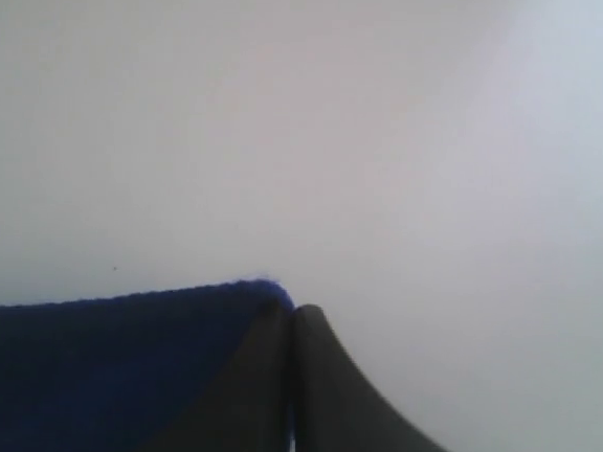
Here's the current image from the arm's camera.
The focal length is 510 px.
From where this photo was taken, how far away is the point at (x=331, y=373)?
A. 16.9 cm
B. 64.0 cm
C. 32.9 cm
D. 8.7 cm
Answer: D. 8.7 cm
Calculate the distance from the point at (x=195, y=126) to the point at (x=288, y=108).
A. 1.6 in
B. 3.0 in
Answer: A. 1.6 in
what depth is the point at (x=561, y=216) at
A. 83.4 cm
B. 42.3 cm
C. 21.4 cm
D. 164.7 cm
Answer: C. 21.4 cm
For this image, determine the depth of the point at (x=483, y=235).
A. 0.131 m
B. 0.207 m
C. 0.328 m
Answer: B. 0.207 m
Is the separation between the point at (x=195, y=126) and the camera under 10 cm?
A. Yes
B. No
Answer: B. No
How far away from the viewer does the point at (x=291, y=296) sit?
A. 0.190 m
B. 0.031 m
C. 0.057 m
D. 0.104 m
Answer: A. 0.190 m
